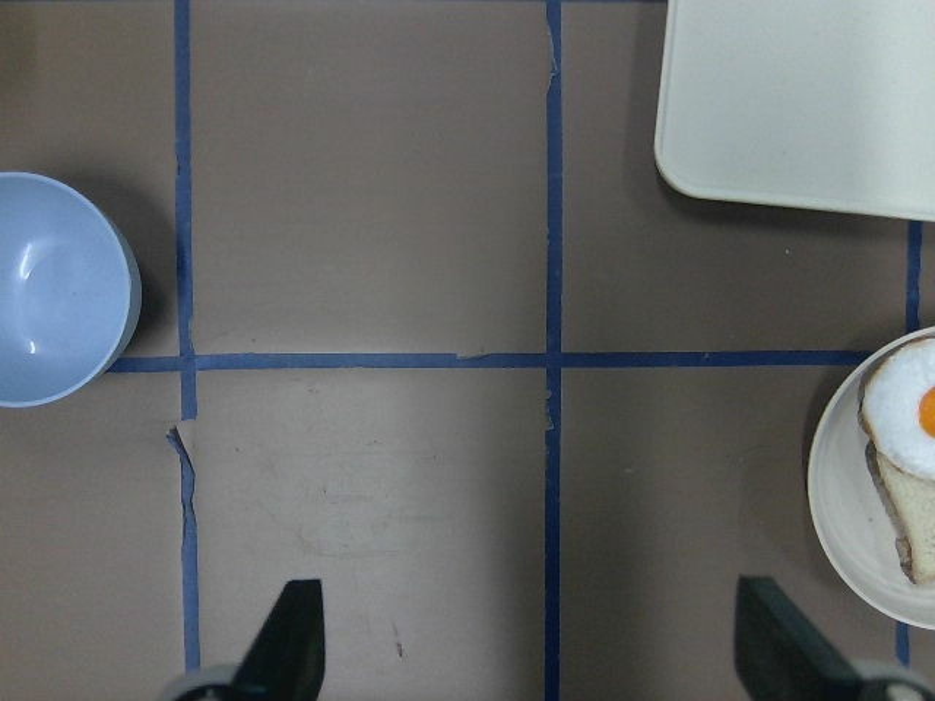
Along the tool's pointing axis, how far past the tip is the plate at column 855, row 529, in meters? The plate at column 855, row 529: 0.282 m.
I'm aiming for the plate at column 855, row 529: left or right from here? The answer is right.
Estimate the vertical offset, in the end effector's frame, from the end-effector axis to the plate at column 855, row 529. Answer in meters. The gripper should go 0.092 m down.
